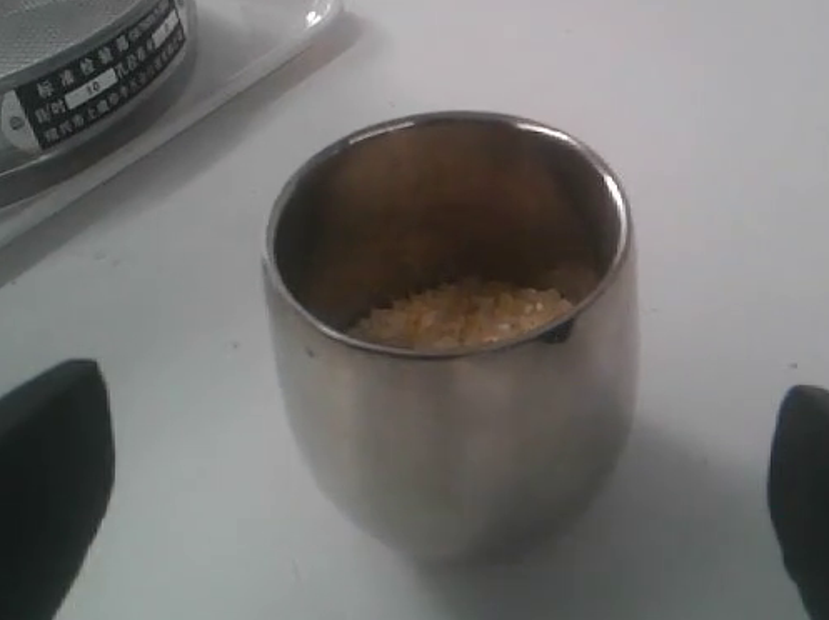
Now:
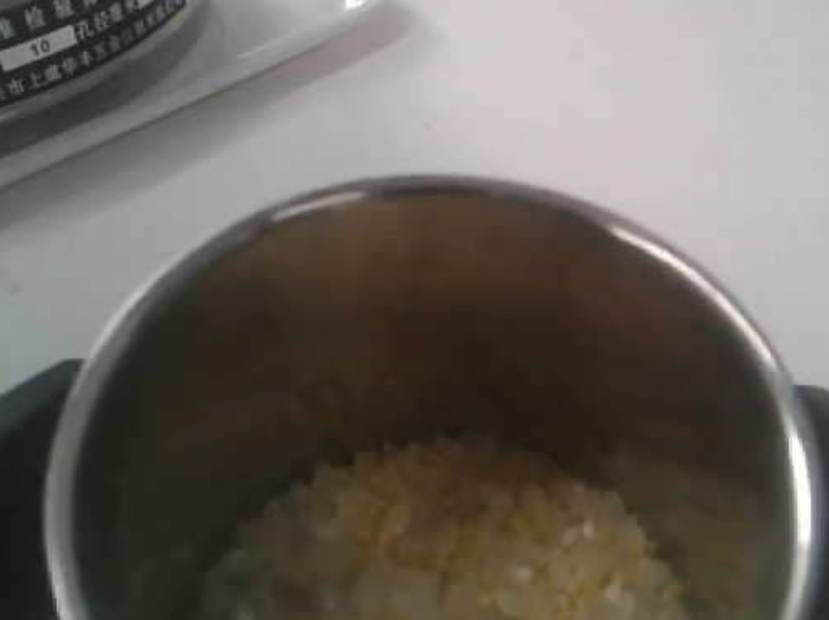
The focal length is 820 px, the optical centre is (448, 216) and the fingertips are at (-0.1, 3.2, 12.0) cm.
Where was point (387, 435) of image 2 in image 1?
[411, 289]
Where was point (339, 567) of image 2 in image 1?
[406, 347]
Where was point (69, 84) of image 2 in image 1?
[114, 113]
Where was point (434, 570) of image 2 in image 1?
[454, 335]
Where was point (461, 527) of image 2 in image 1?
[465, 316]
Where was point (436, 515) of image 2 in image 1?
[450, 314]
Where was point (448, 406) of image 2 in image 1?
[444, 267]
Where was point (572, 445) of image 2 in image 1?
[525, 267]
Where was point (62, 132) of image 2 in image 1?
[112, 152]
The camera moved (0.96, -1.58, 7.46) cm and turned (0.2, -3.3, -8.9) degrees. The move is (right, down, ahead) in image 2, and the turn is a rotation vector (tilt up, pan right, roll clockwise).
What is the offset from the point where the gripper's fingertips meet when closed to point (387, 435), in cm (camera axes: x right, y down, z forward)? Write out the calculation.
In image 1: (411, 289)
Lens distortion: small
Without the rotation = (411, 289) rotated by (-0.2, 3.3, 8.9) degrees = (447, 289)
Disparity in y = 289 − 435 = -146 px
Pixels from centre = 289 − 216 = 73 px
Depth = (focal length × move down − pixels from centre × move ahead) / disparity = (820 × (-1.58) − 73 × 7.46) / (-146) = (-1295.6 − 544.58) / (-146) = -1840.18 / (-146) = 12.6 cm
Right of the camera = (x − centre x) × depth / focal length = (387 − 448) × 12.6 / 820 = -0.9 cm
Down from the camera = (y − centre y) × depth / focal length = (435 − 216) × 12.6 / 820 = 3.4 cm
From the fingertips = (right, down, depth) − fingertips = (-0.9, 3.4, 12.6) − (-0.1, 3.2, 12.0) = (-0.8, 0.2, 0.6) cm
Between the fingers? yes
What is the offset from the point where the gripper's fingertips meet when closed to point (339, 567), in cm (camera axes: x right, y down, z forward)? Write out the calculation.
In image 1: (406, 347)
Lens distortion: small
Without the rotation = (406, 347) rotated by (-0.2, 3.3, 8.9) degrees = (433, 345)
Disparity in y = 345 − 567 = -222 px
Pixels from centre = 345 − 216 = 129 px
Depth = (focal length × move down − pixels from centre × move ahead) / disparity = (820 × (-1.58) − 129 × 7.46) / (-222) = (-1295.6 − 962.34) / (-222) = -2257.94 / (-222) = 10.2 cm
Right of the camera = (x − centre x) × depth / focal length = (339 − 448) × 10.2 / 820 = -1.4 cm
Down from the camera = (y − centre y) × depth / focal length = (567 − 216) × 10.2 / 820 = 4.4 cm
From the fingertips = (right, down, depth) − fingertips = (-1.4, 4.4, 10.2) − (-0.1, 3.2, 12.0) = (-1.3, 1.2, -1.8) cm
Between the fingers? yes
